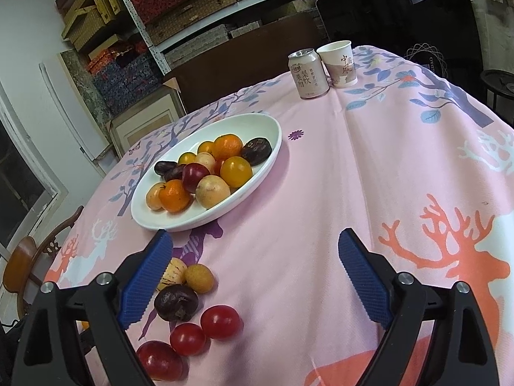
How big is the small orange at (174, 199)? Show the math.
Actual span ≈ 4.1 cm
Opposite edges: (165, 184), (182, 210)
Span in pixels = √((182 - 165)² + (210 - 184)²) = 31 px
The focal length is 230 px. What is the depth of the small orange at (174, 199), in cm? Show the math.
Distance = focal length · actual span / span in pixels = 230 · 4.1 / 31 = 30.4 cm
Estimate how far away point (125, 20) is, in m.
1.14
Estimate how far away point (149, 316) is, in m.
0.19
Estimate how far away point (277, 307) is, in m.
0.16
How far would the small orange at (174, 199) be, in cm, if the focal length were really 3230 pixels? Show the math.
Distance = focal length · actual span / span in pixels = 3230 · 4.1 / 31 = 427.2 cm
